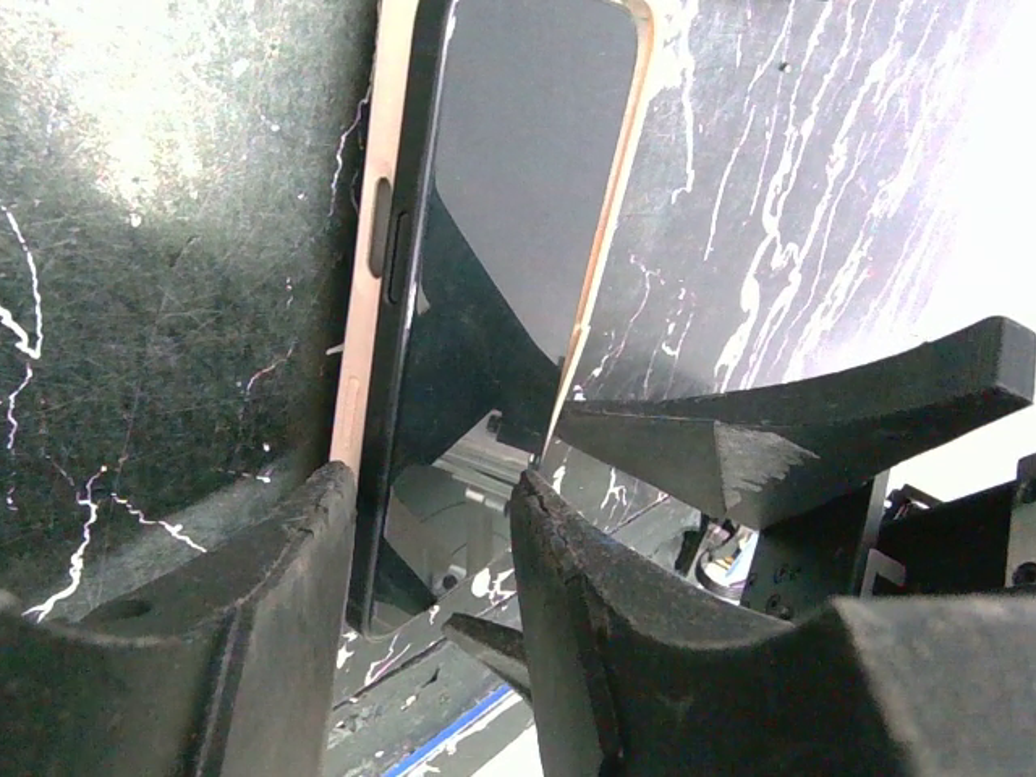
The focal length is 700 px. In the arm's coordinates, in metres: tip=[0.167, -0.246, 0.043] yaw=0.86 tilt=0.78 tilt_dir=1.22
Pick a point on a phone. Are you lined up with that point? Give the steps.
Phone: at (494, 206)
Where the gripper would land if it went straight down: (387, 447)
Gap right in the picture ≈ 0.032 m
Gap up in the picture ≈ 0.047 m
Picture right, in the arm's axes = (cos(yaw), sin(yaw)) = (cos(0.86), sin(0.86)) = (0.652, 0.758)
Picture up, in the arm's axes = (-sin(yaw), cos(yaw)) = (-0.758, 0.652)
Move = gap right · picture right + gap up · picture up = 0.032 · (0.652, 0.758) + 0.047 · (-0.758, 0.652) = (-0.015, 0.055) m
Goal = tip + move = (0.167, -0.246) + (-0.015, 0.055) = (0.152, -0.191) m
Length of the move = √((-0.015)² + 0.055²) = 0.057 m
Lined up (within 0.02 m)? 0.057 ≥ 0.02, so no
